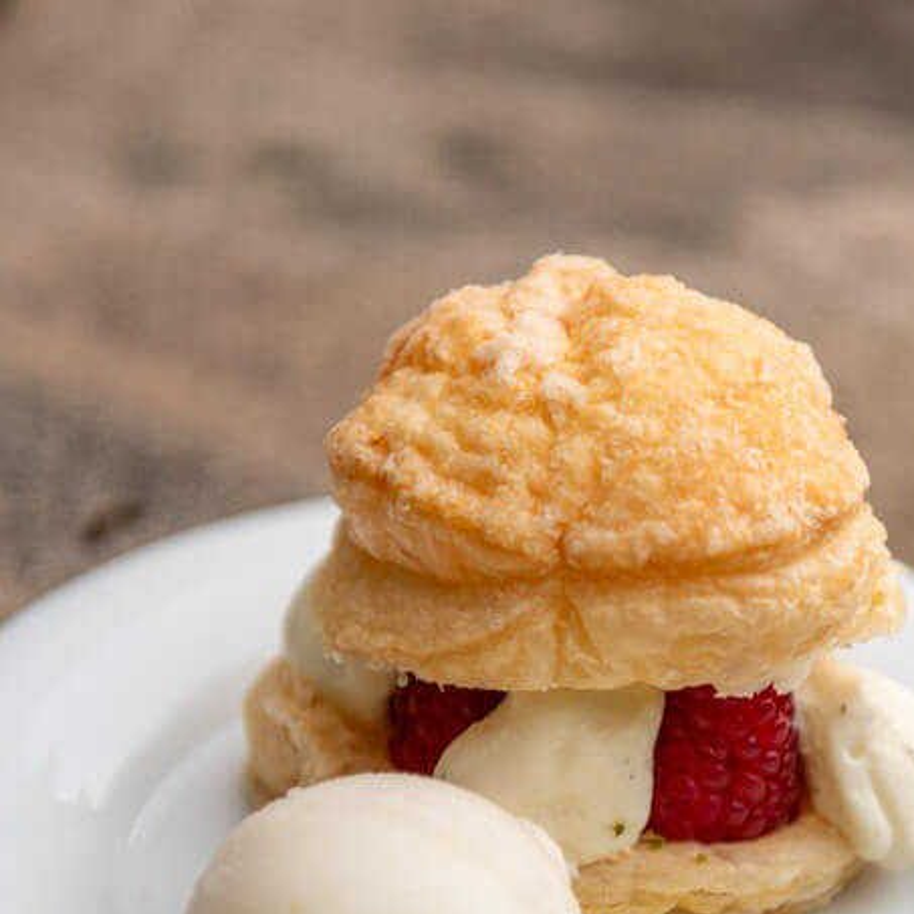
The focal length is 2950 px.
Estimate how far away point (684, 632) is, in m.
0.366
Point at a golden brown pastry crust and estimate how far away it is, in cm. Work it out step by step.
Location: (614, 888)
Opposite edges: (251, 731), (814, 906)
Apparent span = √((814 - 251)² + (906 - 731)²) = 590 px
Real span ≈ 7.7 cm
Distance = focal length × real span / apparent span = 2950 × 7.7 / 590 = 38.5 cm
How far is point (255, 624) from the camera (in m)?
0.440
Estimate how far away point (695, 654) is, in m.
0.370
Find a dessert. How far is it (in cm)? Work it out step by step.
Location: (610, 606)
Opposite edges: (398, 333), (834, 890)
Apparent span = √((834 - 398)² + (890 - 333)²) = 707 px
Real span ≈ 9.0 cm
Distance = focal length × real span / apparent span = 2950 × 9.0 / 707 = 37.6 cm
